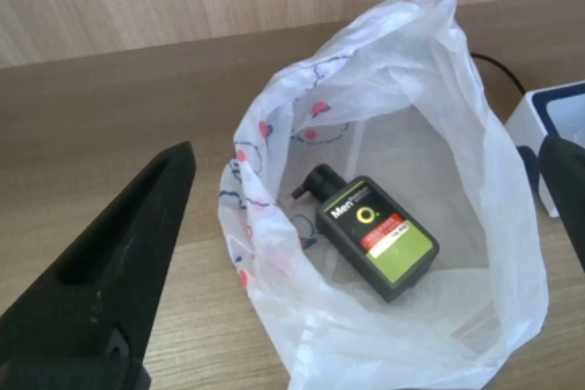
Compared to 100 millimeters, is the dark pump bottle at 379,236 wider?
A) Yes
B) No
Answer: B) No
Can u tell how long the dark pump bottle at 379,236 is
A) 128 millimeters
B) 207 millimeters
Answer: A) 128 millimeters
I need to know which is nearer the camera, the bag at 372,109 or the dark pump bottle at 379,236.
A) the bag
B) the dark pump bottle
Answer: B) the dark pump bottle
